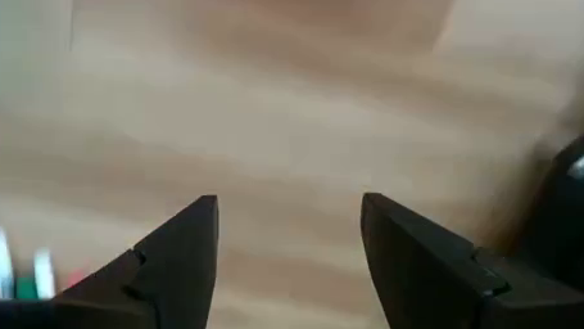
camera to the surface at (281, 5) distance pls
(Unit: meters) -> 0.185
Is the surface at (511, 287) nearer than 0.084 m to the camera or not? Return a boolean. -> True
